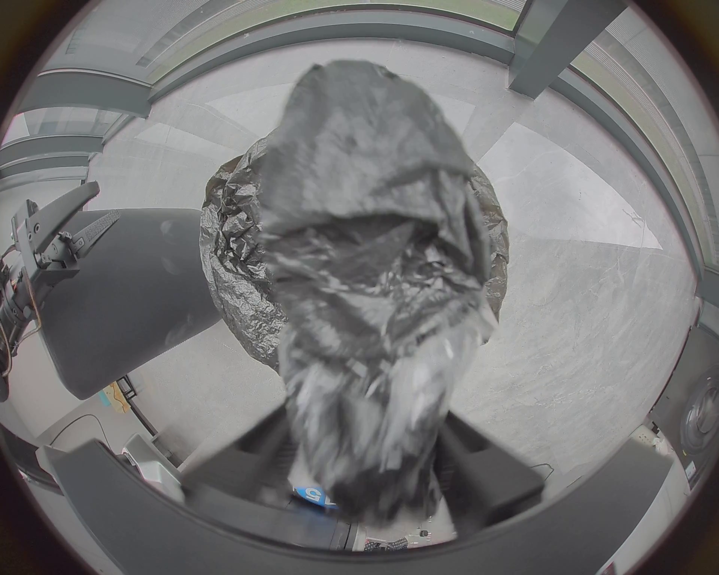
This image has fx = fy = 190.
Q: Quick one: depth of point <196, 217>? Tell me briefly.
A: Roughly 33.8 cm from the viewpoint.
